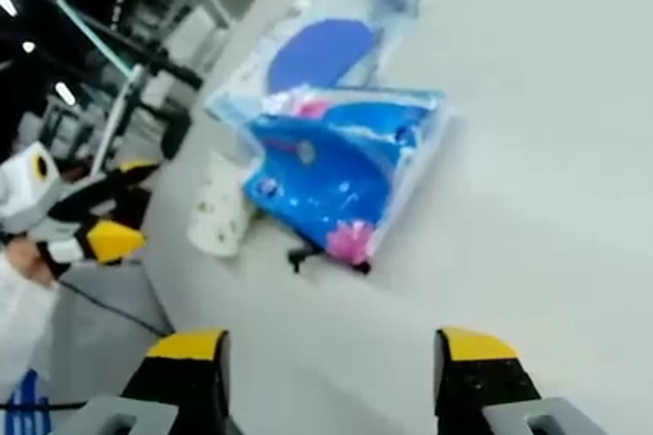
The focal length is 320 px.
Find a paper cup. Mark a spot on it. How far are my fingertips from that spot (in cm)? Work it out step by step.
Where the fingertips would meet: pixel (351, 318), depth ≈ 12.8 cm
Paper cup: pixel (222, 212), depth ≈ 25.2 cm
Ahead = object depth − fingertip depth = 25.2 − 12.8 = 12.4 cm
Right of the fingertips ≈ -9.3 cm
Down from the fingertips ≈ -3.5 cm
Total distance = √(ahead² + right² + down²) = √(12.4² + (-9.3)² + (-3.5)²) = 15.9 cm
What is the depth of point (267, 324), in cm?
23.2
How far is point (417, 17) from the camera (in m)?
0.255
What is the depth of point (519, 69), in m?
0.164
